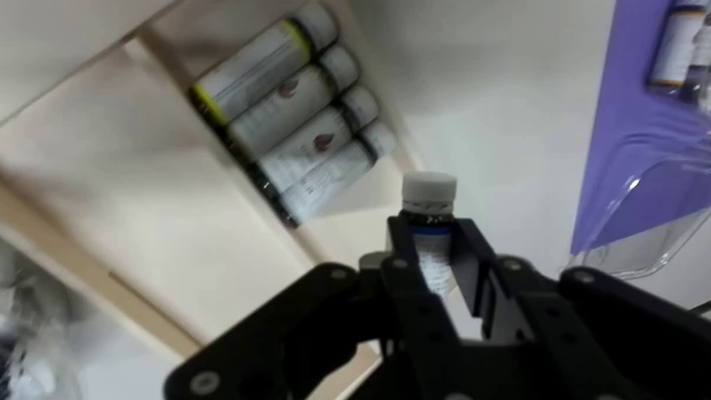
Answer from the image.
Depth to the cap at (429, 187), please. approximately 17 cm
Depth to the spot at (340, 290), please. approximately 11 cm
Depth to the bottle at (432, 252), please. approximately 17 cm
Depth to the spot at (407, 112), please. approximately 28 cm
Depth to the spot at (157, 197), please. approximately 23 cm
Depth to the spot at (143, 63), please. approximately 19 cm
